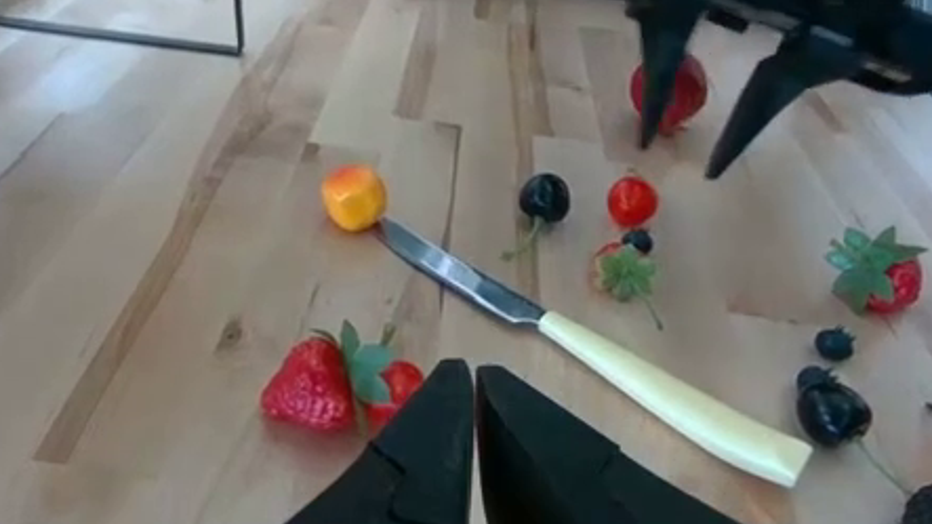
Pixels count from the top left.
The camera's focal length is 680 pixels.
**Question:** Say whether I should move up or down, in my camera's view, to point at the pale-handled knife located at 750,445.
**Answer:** down

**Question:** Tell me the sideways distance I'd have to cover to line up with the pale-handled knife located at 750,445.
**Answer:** right: 11.0 centimetres

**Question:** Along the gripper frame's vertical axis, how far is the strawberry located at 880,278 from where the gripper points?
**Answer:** down: 5.4 centimetres

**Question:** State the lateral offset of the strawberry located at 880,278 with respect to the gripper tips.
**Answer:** right: 20.5 centimetres

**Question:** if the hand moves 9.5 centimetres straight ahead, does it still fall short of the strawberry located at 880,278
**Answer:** yes

